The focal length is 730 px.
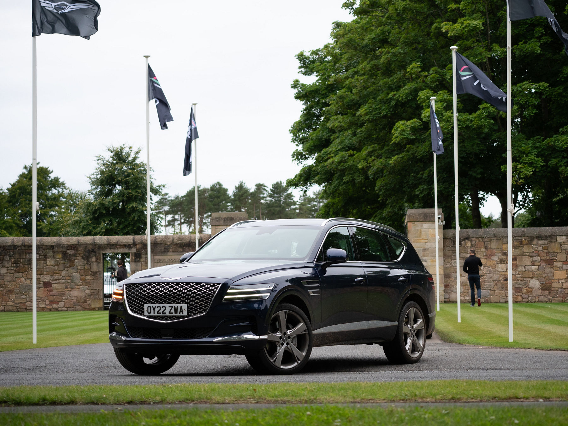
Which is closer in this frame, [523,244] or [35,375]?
[35,375]

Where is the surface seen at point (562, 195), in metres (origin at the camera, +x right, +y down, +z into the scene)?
(13.98, -0.88, 36.20)

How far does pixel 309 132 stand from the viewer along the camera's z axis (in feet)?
136

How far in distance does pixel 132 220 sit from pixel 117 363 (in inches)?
1742

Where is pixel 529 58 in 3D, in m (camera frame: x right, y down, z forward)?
(10.14, -6.36, 29.79)

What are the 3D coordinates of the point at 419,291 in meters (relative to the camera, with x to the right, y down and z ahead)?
(1.90, 1.11, 10.19)

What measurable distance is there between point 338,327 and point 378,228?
199 centimetres

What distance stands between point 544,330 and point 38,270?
2067cm

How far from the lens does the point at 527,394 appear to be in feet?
18.7

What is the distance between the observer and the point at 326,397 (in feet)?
18.5

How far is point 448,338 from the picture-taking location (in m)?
14.0

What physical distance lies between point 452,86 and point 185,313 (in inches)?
982

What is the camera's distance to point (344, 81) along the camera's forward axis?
35.2 meters

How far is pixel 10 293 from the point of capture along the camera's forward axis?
28.8 meters

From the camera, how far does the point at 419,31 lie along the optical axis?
31.4 m

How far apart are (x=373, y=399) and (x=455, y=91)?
43.7ft

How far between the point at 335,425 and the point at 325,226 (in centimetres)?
461

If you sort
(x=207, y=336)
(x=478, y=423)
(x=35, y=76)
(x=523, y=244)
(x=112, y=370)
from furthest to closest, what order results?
(x=523, y=244)
(x=35, y=76)
(x=112, y=370)
(x=207, y=336)
(x=478, y=423)

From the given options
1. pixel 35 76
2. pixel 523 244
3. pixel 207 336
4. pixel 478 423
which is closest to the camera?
pixel 478 423

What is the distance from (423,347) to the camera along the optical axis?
33.4ft

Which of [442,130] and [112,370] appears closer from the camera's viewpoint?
[112,370]

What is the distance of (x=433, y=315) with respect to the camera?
34.7 ft

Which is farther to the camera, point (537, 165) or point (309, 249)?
point (537, 165)
